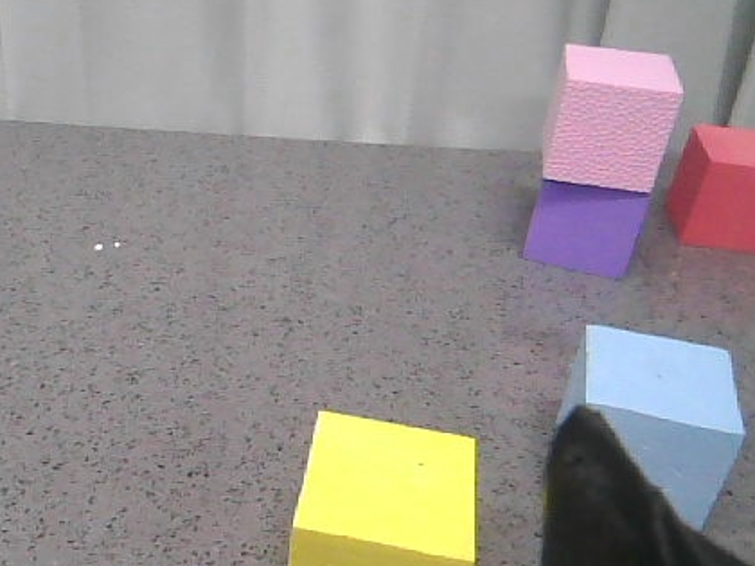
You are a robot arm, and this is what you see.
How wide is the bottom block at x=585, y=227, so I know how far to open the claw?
~6.0 cm.
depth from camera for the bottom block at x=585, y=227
~53.1 cm.
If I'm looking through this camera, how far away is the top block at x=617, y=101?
~48.1 cm.
